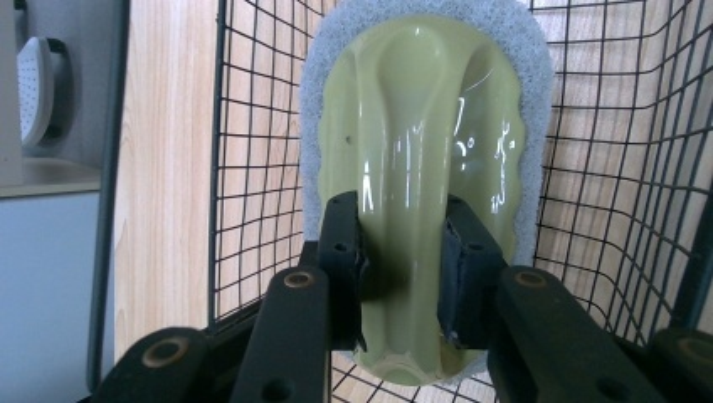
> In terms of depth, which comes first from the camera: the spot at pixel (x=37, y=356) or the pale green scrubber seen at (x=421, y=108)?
The pale green scrubber seen at (x=421, y=108).
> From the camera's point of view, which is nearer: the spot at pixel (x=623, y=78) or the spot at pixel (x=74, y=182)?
The spot at pixel (x=623, y=78).
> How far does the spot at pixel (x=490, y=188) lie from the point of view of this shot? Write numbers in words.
Nine centimetres.
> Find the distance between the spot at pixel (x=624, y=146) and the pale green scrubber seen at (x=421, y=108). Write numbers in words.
Eleven centimetres.
